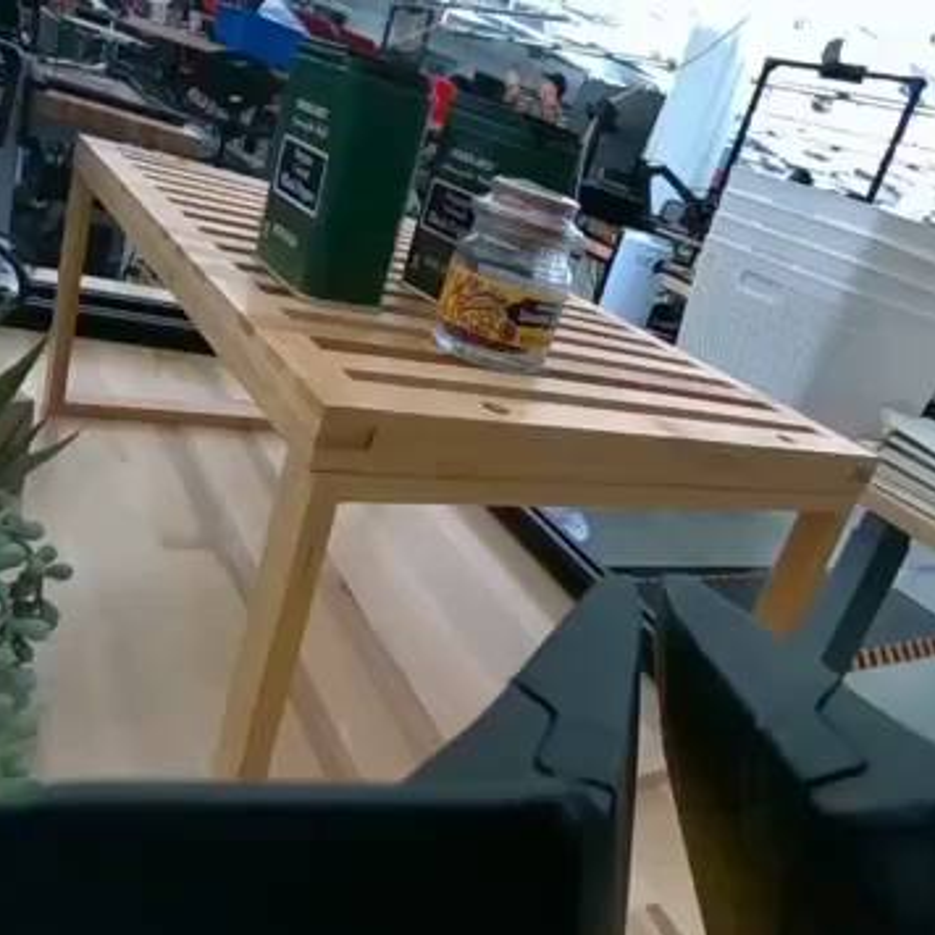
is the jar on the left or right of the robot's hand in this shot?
left
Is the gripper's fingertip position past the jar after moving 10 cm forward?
no
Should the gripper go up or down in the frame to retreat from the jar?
down
